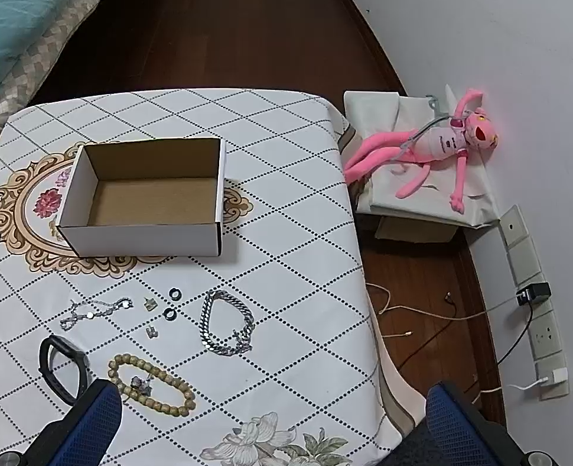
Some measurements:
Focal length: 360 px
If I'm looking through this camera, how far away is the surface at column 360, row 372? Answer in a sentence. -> The depth of the surface at column 360, row 372 is 0.363 m.
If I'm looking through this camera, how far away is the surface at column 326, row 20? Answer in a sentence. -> The depth of the surface at column 326, row 20 is 1.658 m.
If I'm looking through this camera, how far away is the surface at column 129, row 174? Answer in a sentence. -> The depth of the surface at column 129, row 174 is 0.446 m.
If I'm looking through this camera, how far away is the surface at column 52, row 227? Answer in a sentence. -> The depth of the surface at column 52, row 227 is 0.402 m.
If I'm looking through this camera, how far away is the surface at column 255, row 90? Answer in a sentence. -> The depth of the surface at column 255, row 90 is 0.575 m.
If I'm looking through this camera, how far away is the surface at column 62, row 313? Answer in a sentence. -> The depth of the surface at column 62, row 313 is 0.350 m.
